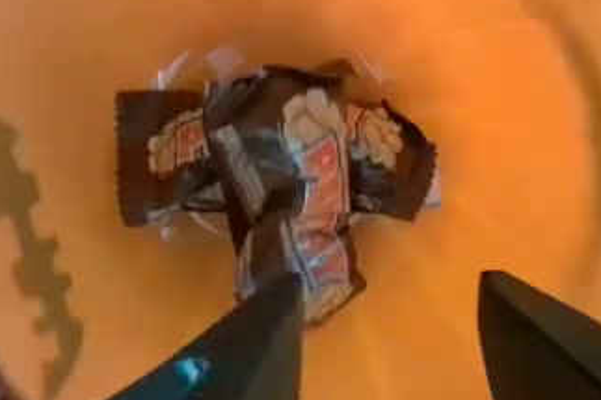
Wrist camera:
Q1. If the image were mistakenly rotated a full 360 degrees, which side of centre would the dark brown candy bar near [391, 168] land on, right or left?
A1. right

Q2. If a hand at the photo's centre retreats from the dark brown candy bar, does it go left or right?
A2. left

